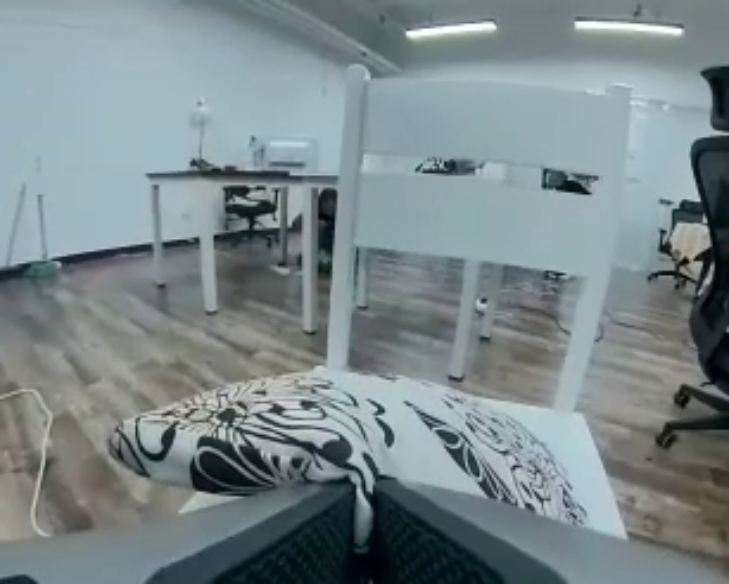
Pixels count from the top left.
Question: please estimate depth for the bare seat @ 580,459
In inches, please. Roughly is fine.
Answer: 13 in

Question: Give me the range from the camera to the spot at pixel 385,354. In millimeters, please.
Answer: 1576 mm

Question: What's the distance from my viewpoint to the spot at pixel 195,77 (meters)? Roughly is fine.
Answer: 3.37 m

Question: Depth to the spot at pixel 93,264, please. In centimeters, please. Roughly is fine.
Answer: 286 cm

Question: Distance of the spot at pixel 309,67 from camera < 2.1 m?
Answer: no

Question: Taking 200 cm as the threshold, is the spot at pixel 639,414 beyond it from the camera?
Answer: no

